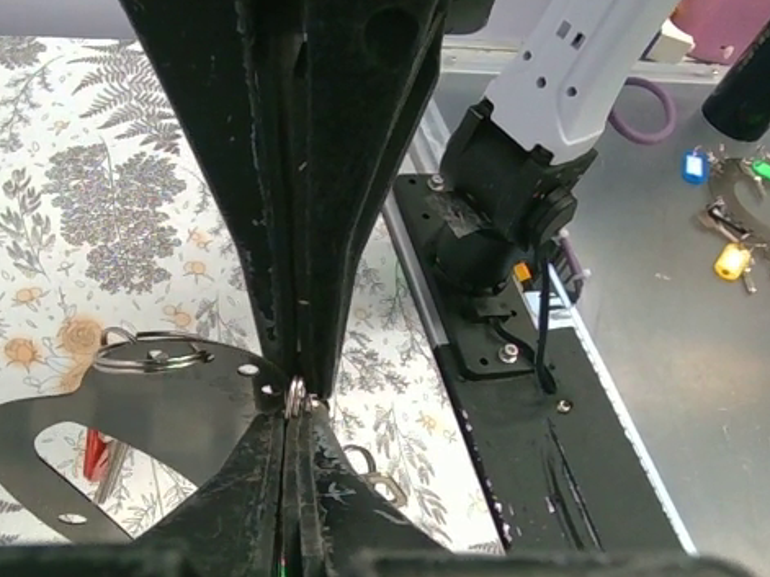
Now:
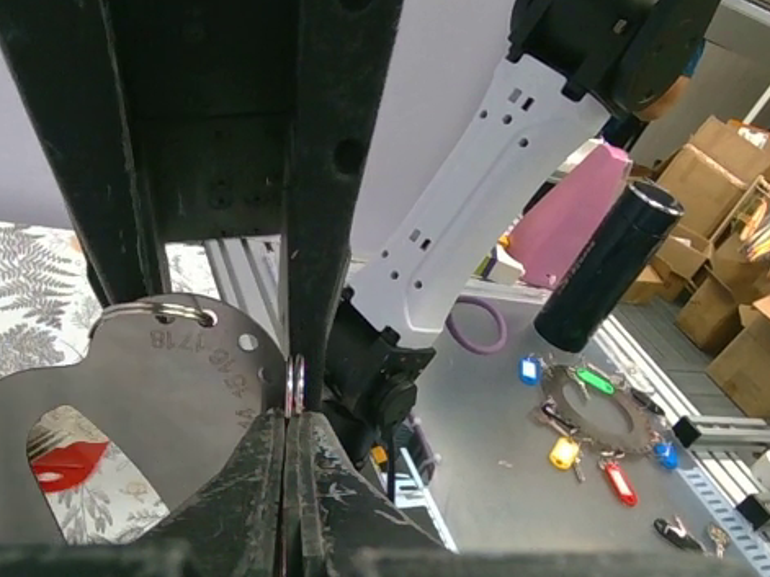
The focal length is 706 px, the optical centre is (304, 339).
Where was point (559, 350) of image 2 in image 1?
[733, 140]
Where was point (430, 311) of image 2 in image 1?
[587, 119]
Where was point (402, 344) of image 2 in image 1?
[557, 161]
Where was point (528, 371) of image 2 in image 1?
[694, 168]
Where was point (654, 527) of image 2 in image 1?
out of view
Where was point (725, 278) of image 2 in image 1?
out of view
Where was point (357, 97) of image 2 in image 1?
moved
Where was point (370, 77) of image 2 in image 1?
moved
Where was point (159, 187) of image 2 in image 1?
moved
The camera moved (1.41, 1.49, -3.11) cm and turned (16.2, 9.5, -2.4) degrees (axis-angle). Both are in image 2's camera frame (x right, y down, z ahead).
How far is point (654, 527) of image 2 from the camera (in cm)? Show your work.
Same point in image 1: out of view, so can't triangulate
Depth by eye ≈ 66.9 cm
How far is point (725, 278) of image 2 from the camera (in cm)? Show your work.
Same point in image 1: out of view, so can't triangulate
Depth by eye ≈ 306.3 cm
